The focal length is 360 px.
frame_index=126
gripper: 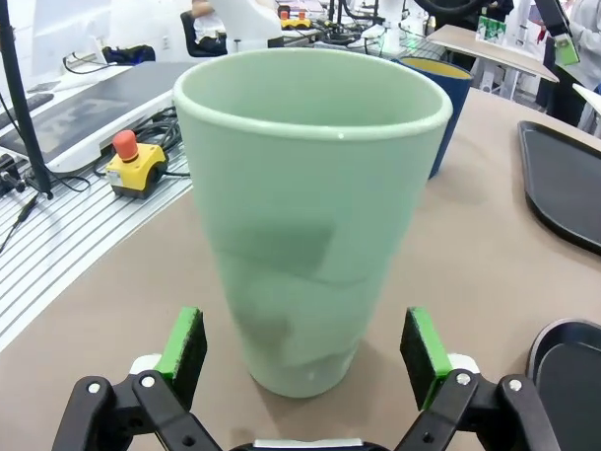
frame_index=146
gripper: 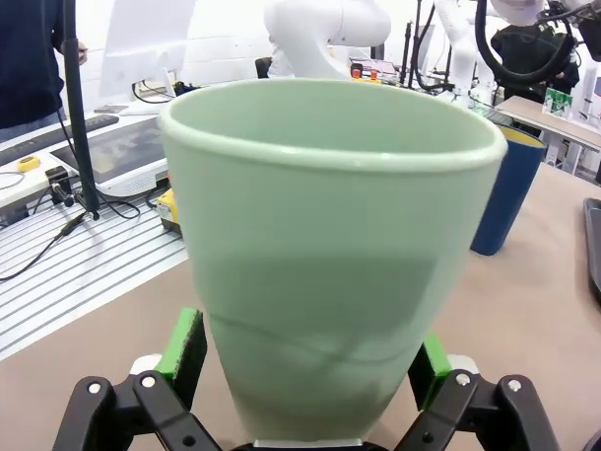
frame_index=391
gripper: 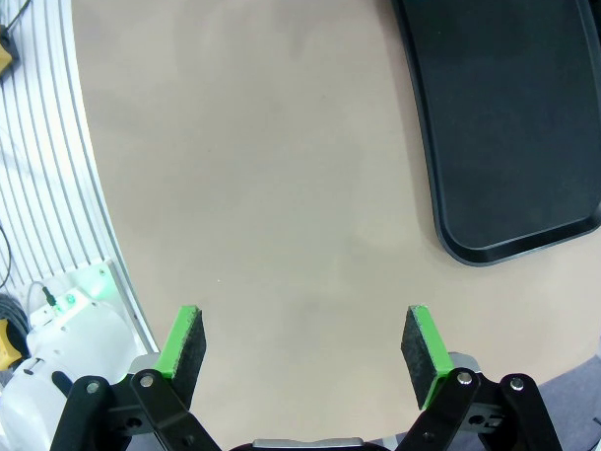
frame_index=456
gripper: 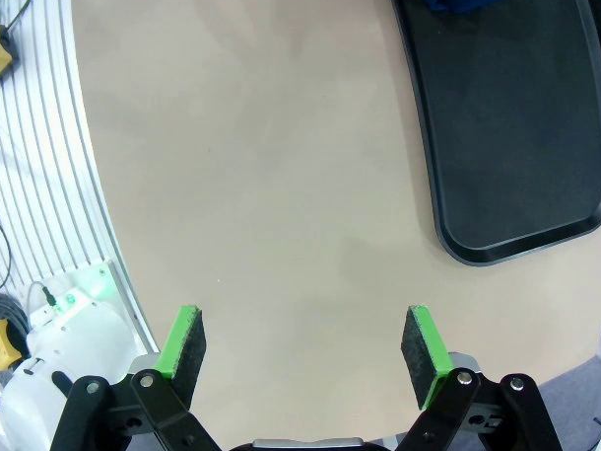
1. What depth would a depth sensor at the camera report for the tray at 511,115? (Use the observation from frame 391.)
12.0 in, roughly.
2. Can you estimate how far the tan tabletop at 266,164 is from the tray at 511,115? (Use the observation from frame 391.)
Around 9.9 in.
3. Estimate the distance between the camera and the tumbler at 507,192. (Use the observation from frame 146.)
It's roughly 11.0 in from the lens.
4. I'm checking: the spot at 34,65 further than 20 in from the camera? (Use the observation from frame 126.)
Yes
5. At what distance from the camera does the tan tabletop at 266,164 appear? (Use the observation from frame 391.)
Maybe 12.7 in.
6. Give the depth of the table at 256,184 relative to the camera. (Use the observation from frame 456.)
The depth is 12.8 in.
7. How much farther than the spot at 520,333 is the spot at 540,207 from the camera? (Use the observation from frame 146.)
That's about 7.8 in.
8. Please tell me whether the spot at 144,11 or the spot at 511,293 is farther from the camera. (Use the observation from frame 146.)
Looks like the spot at 144,11.
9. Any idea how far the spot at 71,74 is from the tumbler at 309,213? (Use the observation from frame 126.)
Straight line: 53.5 in.
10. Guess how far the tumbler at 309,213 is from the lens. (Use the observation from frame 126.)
Looks like 3.4 in.
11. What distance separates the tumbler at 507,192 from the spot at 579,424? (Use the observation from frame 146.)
The distance is about 8.0 in.
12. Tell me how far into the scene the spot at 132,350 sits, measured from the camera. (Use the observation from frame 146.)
8.0 in, roughly.
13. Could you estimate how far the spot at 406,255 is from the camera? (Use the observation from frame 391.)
Roughly 13.6 in.
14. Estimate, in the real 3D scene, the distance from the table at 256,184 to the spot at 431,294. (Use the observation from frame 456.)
Approximately 8.4 in.
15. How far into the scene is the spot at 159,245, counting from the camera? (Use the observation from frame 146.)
Around 21.3 in.
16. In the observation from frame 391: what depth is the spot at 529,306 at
14.4 in, roughly.
